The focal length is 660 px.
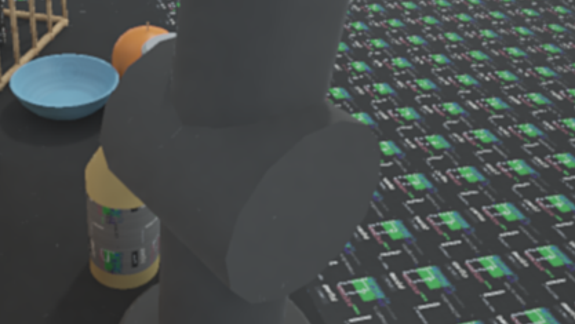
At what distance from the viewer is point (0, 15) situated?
0.81m

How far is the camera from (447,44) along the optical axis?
8.875 ft

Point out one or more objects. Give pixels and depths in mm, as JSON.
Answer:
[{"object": "bowl", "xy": [64, 86], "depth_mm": 761}, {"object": "bottle", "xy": [119, 230], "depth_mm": 496}]

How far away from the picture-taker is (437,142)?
2.10 m

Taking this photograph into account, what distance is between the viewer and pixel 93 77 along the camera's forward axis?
2.506 ft

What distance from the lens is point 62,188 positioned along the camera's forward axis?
2.037 feet

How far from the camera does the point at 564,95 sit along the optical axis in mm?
2451

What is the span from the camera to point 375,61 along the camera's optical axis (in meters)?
2.52

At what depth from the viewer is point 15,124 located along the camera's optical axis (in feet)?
2.28

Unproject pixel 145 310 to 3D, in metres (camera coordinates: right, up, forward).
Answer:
(-0.101, -0.106, 0.472)
